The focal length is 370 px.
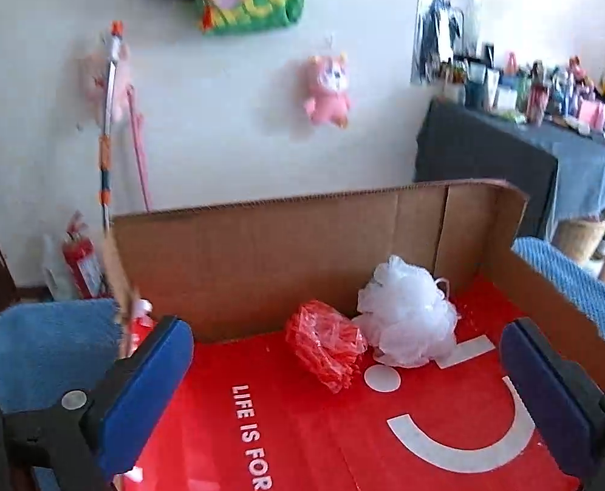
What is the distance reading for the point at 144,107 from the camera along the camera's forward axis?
3.655 feet

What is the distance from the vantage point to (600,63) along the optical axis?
1.375m

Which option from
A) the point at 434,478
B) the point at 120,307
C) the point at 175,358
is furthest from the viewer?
the point at 120,307

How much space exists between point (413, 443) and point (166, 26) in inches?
48.62

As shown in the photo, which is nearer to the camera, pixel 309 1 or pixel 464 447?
pixel 464 447

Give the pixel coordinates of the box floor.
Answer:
(324, 482)

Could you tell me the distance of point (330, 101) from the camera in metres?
1.172

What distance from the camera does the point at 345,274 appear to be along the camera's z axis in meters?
0.334

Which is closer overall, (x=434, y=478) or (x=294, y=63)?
(x=434, y=478)

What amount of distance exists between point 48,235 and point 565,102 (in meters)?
2.183

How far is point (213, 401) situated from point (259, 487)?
0.276 ft

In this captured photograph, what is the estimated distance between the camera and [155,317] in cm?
30.9

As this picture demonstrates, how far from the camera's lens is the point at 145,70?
3.444ft

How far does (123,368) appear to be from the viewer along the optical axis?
0.276 feet

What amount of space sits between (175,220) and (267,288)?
10.0 cm

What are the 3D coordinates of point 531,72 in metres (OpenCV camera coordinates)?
(0.950, -0.718, 1.236)

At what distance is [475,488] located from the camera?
0.207 meters

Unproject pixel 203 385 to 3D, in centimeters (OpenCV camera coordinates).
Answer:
(-8.5, 11.8, 29.2)
